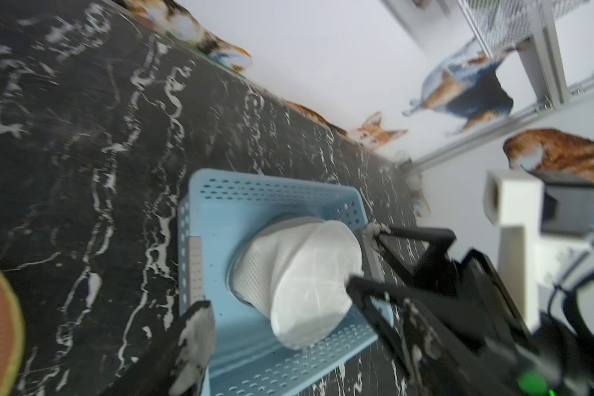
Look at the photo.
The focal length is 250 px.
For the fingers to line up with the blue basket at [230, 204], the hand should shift 4in to the left.
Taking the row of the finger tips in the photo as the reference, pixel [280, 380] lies below it.
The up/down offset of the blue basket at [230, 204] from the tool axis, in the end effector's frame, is 4in down.
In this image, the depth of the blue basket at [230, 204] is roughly 14in.
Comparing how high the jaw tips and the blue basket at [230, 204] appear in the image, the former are lower.
